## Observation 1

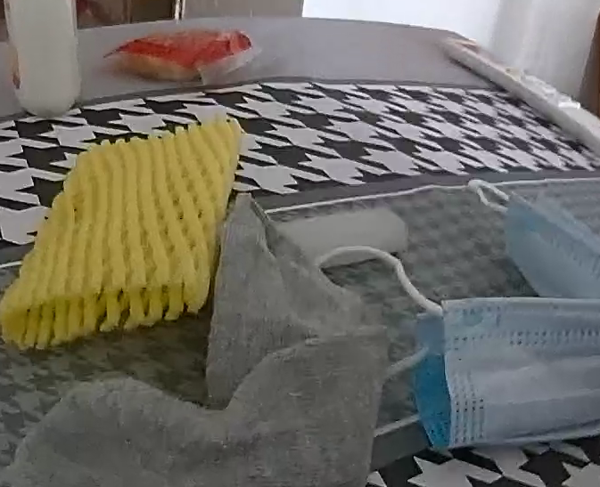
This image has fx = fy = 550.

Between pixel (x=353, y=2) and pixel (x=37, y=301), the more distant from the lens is pixel (x=353, y=2).
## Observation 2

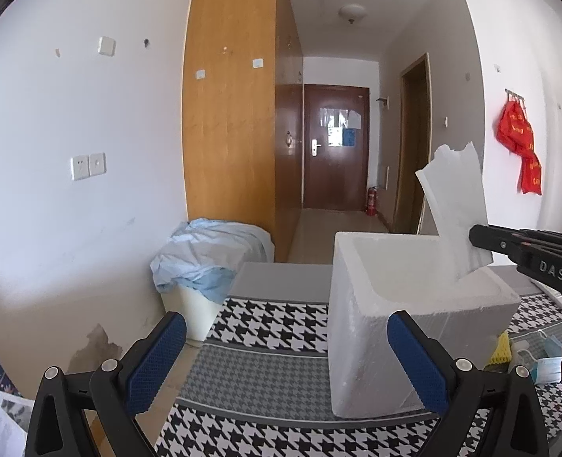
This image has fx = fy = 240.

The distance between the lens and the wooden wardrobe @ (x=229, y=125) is 1.300 m.
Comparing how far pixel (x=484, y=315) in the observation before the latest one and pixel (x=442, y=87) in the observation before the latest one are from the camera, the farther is pixel (x=442, y=87) in the observation before the latest one.
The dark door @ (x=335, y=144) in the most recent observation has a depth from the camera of 3.538 m.
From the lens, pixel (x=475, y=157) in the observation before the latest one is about 0.309 m away.
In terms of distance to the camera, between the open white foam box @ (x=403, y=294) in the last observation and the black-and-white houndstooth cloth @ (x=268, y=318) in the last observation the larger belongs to the black-and-white houndstooth cloth.
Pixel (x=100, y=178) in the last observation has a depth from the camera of 0.761 m.
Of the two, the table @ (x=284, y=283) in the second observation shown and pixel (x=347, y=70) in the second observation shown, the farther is pixel (x=347, y=70) in the second observation shown.
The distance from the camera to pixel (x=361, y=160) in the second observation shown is 3.553 m.
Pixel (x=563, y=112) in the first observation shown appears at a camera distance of 0.391 m.
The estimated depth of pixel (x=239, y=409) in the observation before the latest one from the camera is 0.117 m.
